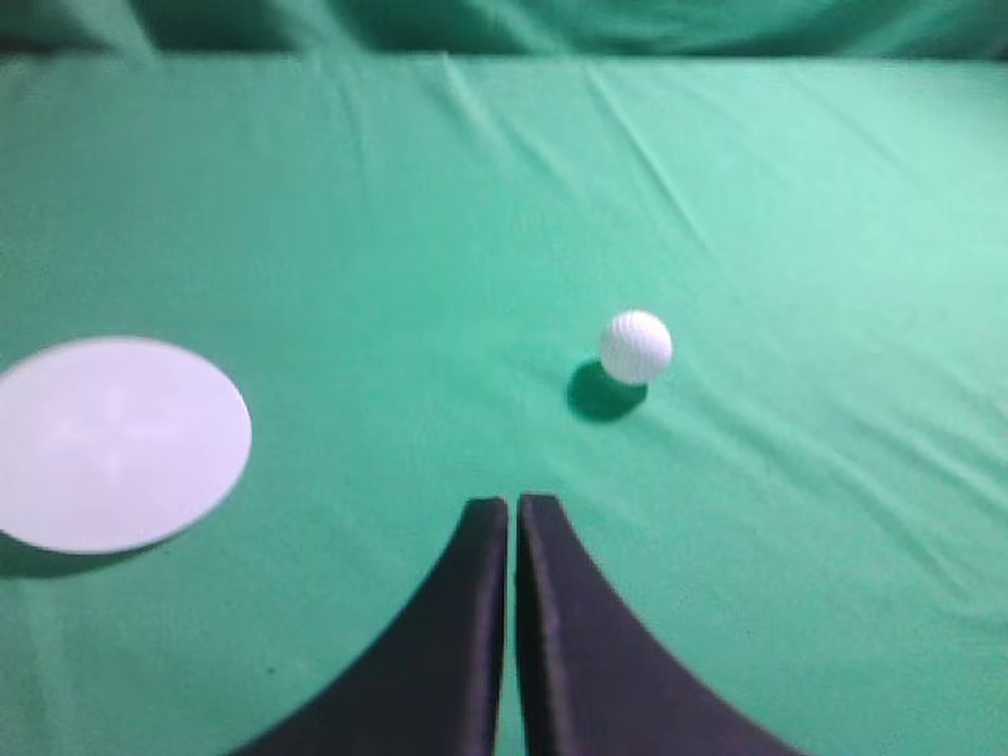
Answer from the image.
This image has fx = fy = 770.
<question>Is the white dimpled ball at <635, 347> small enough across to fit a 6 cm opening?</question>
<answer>Yes</answer>
